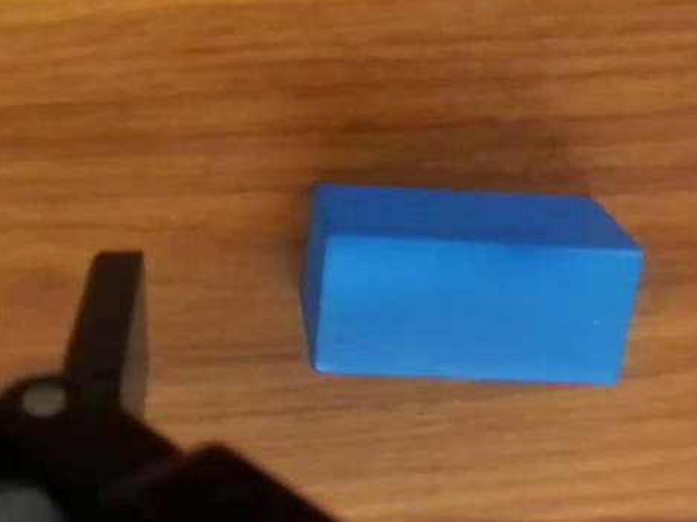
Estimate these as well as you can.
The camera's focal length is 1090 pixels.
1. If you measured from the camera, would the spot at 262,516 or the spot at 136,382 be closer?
Going with the spot at 262,516.
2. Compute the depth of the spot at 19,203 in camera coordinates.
It's about 224 mm away.
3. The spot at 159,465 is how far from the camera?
It's roughly 98 mm from the lens.
